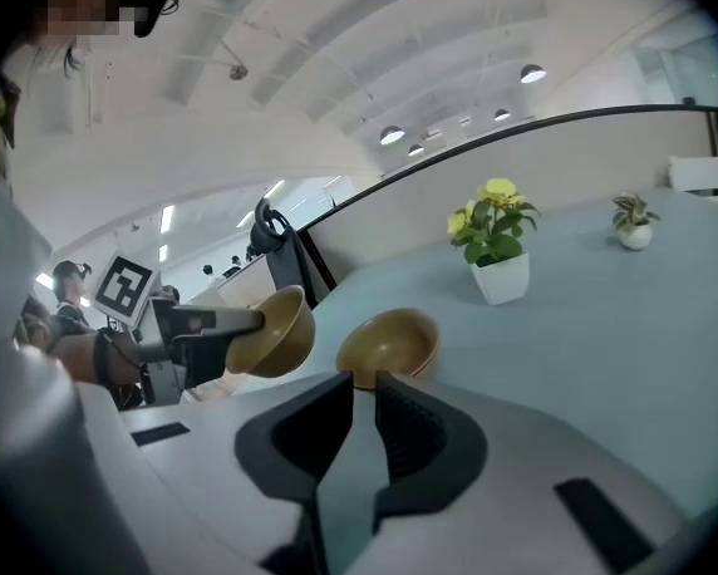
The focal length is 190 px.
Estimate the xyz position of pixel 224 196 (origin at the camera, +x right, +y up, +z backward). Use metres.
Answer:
(-3.335, 2.191, -3.816)

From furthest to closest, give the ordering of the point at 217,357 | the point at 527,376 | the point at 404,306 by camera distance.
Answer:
the point at 404,306
the point at 217,357
the point at 527,376

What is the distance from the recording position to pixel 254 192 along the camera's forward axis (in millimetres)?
4313

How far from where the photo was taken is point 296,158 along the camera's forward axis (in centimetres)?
309.8

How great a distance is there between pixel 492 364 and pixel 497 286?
101mm

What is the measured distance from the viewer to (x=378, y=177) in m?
5.392

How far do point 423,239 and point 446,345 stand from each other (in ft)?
1.497

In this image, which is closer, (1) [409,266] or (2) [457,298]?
(2) [457,298]

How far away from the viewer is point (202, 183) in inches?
73.38

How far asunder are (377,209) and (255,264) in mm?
820

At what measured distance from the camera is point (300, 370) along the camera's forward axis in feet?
1.028

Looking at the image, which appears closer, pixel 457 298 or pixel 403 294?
pixel 457 298

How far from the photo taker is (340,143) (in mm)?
4075

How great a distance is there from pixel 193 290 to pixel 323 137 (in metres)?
4.629

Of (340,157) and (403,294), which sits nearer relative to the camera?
(403,294)

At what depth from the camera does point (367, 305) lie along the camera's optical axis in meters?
0.415

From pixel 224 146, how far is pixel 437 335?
346.6 cm

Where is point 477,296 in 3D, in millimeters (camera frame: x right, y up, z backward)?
(181, -16, -260)

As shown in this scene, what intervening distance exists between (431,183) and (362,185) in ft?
16.506

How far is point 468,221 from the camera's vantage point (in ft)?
0.678

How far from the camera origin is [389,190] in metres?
0.556

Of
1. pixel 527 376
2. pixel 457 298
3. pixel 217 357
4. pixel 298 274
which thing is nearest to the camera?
pixel 527 376

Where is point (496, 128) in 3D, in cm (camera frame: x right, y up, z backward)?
(354.8, 411.9, -326.8)
